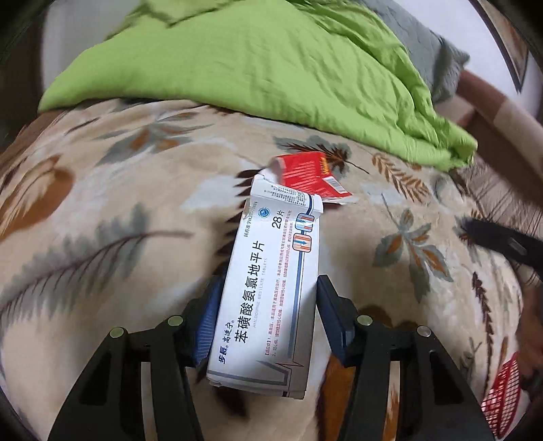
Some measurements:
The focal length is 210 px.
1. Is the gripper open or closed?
Partly open.
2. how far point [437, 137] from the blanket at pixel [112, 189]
0.780 meters
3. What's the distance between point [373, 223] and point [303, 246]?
0.142 meters
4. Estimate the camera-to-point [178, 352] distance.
0.061 meters
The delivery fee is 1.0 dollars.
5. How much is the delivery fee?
1.0 dollars.
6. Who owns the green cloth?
Can't tell from the photo.
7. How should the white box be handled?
Hold it gently by its sides so the carton isn't crushed.
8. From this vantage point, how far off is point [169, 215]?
0.148 meters
